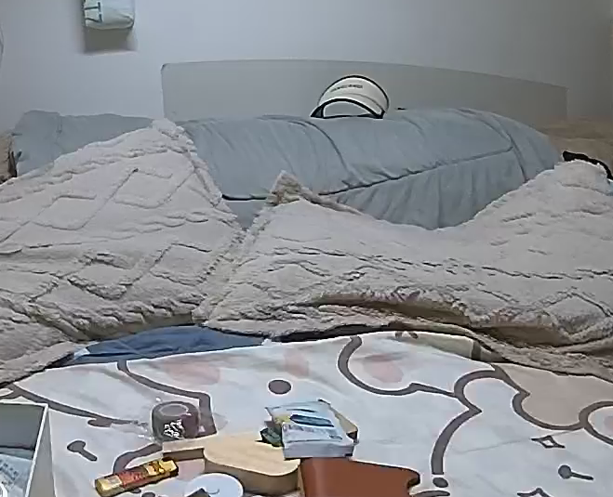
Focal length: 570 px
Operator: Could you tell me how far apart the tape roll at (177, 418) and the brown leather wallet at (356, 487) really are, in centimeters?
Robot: 19.4 cm
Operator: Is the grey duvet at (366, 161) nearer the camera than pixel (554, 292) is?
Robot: no
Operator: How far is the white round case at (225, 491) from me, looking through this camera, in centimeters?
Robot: 45.0 cm
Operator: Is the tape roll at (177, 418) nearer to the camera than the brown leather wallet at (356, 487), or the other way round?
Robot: the brown leather wallet
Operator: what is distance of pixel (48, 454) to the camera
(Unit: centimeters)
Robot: 38.3 cm
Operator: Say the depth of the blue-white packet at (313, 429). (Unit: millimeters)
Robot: 520 mm
